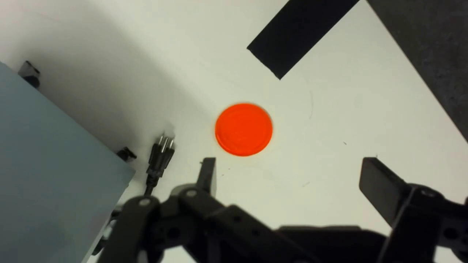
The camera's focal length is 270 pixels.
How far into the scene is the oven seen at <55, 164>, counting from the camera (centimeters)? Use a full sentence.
The distance between the lens and the oven seen at <55, 164> is 20.8cm.

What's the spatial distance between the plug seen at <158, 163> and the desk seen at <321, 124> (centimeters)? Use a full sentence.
As the crow flies, the plug seen at <158, 163> to the desk seen at <321, 124> is 19.5cm.

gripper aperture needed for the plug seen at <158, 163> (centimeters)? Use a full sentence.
A grasp on the plug seen at <158, 163> requires a jaw opening of about 2.1cm.

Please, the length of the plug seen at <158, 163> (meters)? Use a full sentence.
The longest measurement of the plug seen at <158, 163> is around 0.065m.

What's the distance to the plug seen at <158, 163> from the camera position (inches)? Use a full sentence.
From the lens, the plug seen at <158, 163> is about 12.2in away.

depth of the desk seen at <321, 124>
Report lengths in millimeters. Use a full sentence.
Measured from the camera, the desk seen at <321, 124> is 312mm away.

